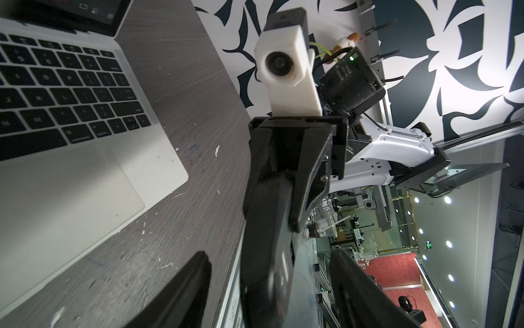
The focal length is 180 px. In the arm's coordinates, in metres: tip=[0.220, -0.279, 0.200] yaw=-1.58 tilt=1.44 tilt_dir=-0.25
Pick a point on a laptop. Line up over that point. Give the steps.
Laptop: at (90, 162)
Going straight down, the gripper lands at: (267, 261)
Offset right in the image: about -0.061 m
Offset up in the image: about 0.103 m
Image right, in the arm's axes = (cos(yaw), sin(yaw)) = (cos(-1.58), sin(-1.58)) = (-0.009, -1.000)
Image up, in the arm's axes = (-sin(yaw), cos(yaw)) = (1.000, -0.009)
Move = offset right * image right + offset up * image up = -0.061 * (-0.009, -1.000) + 0.103 * (1.000, -0.009) = (0.104, 0.060) m
Goal = tip + move = (0.220, -0.279) + (0.104, 0.060) = (0.324, -0.219) m
Length of the move = sqrt(0.104^2 + 0.060^2) = 0.120 m
Already lined up (within 0.02 m)? 0.120 >= 0.02, so no
